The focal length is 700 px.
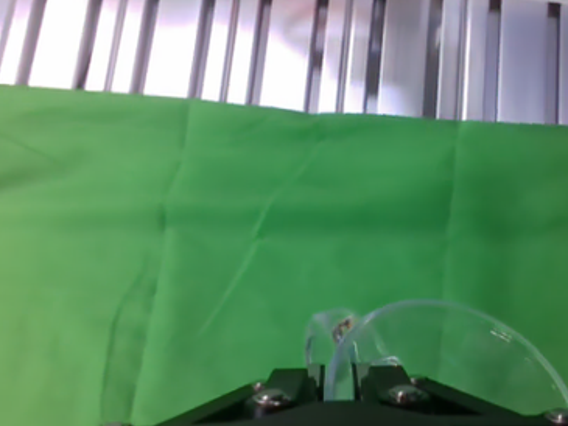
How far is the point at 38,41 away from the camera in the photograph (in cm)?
49.7

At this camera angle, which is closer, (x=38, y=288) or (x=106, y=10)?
(x=38, y=288)

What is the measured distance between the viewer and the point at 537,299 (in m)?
0.41

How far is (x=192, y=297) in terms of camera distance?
441 mm

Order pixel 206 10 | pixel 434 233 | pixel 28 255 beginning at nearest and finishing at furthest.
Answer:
pixel 434 233
pixel 28 255
pixel 206 10

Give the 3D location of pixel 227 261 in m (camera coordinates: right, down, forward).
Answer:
(-0.034, 0.030, 0.443)

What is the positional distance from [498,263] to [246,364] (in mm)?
164

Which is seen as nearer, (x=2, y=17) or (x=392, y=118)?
(x=392, y=118)

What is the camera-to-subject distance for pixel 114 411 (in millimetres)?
432

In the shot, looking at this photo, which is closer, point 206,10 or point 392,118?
point 392,118

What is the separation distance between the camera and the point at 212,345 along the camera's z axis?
17.04 inches

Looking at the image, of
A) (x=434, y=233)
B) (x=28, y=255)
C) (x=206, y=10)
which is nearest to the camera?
(x=434, y=233)

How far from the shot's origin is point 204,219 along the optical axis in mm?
450

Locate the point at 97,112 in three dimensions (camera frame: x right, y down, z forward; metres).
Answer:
(-0.122, -0.066, 0.473)

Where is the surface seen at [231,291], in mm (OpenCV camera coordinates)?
(-32, 48, 439)

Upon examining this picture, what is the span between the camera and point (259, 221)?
0.45m

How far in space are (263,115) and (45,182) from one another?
5.71 inches

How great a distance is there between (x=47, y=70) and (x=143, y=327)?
188 millimetres

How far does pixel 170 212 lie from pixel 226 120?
0.07 meters

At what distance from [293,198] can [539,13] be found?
0.688 feet

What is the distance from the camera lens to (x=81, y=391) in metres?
0.44

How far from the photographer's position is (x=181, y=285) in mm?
443

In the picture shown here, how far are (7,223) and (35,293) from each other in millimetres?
49
